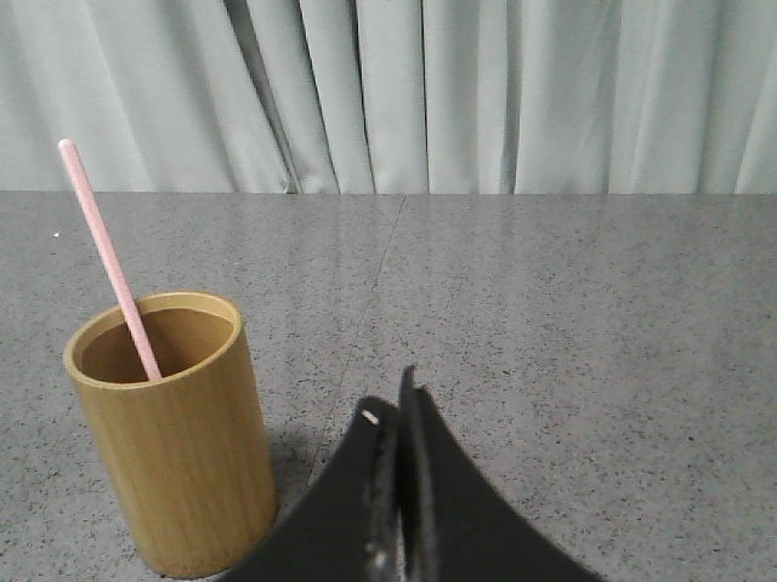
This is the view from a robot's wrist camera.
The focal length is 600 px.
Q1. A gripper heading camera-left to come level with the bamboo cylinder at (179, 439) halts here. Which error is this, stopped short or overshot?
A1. stopped short

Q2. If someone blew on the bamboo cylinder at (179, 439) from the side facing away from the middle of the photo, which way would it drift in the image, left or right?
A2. right

